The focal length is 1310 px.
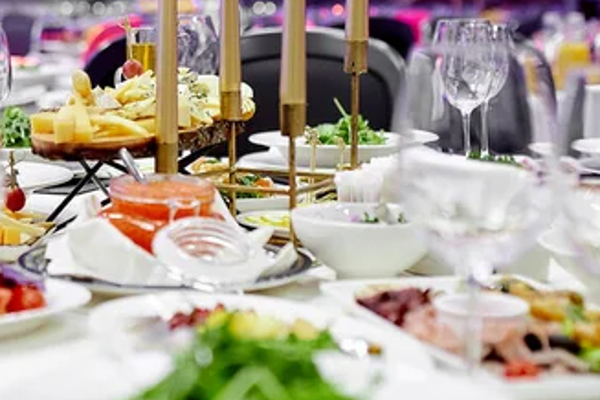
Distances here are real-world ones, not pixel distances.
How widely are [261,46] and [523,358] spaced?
7.25 feet

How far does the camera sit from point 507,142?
162cm

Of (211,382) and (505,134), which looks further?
(505,134)

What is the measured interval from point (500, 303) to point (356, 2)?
1.82ft

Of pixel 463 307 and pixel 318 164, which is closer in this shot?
pixel 463 307

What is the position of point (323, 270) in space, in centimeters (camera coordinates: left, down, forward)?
(-3, 8, 143)

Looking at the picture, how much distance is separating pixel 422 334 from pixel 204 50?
3.92 feet

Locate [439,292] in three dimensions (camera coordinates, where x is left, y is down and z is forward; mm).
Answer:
(-124, 83, 1178)

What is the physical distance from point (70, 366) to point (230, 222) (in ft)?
1.67

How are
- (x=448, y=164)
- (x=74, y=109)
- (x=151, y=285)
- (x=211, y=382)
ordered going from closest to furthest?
(x=211, y=382)
(x=448, y=164)
(x=151, y=285)
(x=74, y=109)

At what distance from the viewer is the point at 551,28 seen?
776 cm

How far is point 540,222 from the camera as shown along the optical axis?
93 cm

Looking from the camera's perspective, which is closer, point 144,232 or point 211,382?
point 211,382

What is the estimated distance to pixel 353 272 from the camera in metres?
1.34

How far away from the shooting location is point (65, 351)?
3.64ft

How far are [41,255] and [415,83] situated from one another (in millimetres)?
484

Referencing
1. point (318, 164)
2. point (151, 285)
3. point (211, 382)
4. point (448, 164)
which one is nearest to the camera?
point (211, 382)

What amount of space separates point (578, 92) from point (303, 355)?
0.38 meters

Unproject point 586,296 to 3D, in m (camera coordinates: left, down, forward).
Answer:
(-0.28, 0.09, 1.27)

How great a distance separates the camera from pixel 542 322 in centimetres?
106

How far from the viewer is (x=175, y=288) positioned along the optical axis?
1221 mm

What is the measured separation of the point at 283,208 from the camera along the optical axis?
66.4 inches

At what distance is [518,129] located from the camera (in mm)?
1836
